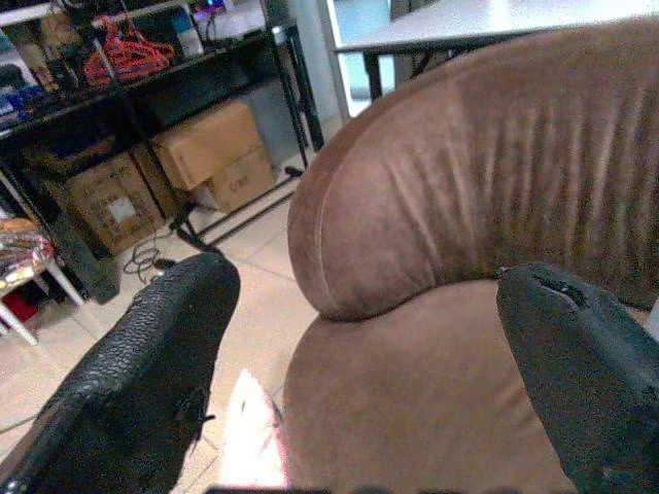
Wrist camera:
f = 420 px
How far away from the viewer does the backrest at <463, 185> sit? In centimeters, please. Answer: approximately 68.2cm
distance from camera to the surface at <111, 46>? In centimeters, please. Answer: approximately 138.2cm
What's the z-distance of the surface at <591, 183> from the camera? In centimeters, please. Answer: approximately 59.9cm
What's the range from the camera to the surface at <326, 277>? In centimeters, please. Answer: approximately 66.9cm
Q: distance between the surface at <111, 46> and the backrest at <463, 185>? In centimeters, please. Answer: approximately 130.4cm
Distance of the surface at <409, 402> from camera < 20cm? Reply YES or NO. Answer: NO
